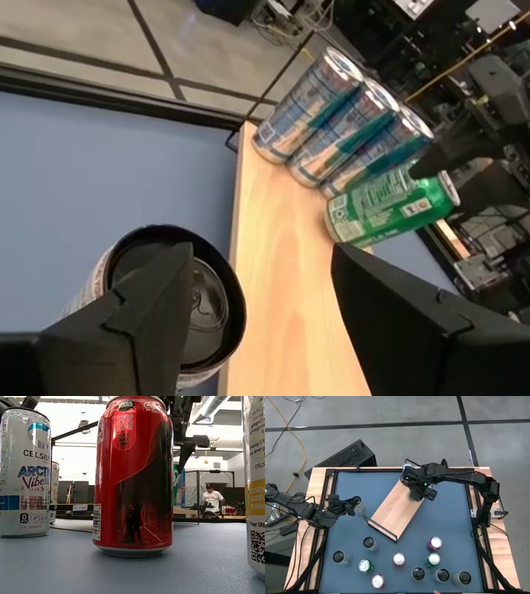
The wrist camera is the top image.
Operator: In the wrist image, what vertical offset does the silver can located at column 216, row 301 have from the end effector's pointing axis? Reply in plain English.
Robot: Roughly 26 millimetres down.
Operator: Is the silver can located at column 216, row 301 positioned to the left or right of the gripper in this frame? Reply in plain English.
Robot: Pretty sure it's left.
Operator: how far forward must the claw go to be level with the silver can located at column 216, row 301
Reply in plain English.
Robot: Something like 16 millimetres.
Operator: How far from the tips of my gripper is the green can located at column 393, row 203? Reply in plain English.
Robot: Distance is 294 millimetres.
